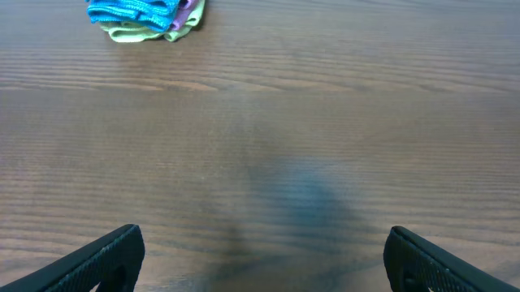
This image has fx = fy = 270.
How far to the left or right of where the gripper is pointing is the lime-green cloth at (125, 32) in cm? Use a full sentence.
The side offset from the fingertips to the lime-green cloth works out to 17.9 cm to the left.
Is the lime-green cloth beyond where the jaws end up after a 10 cm advance along their pointing direction? Reply YES or NO.
YES
The lime-green cloth relative to the end effector axis, up/down, as seen from the wrist camera in cm? Use a full sentence.
The TCP, moving up or down in the tool frame to center on the lime-green cloth, needs to go 5.6 cm up.
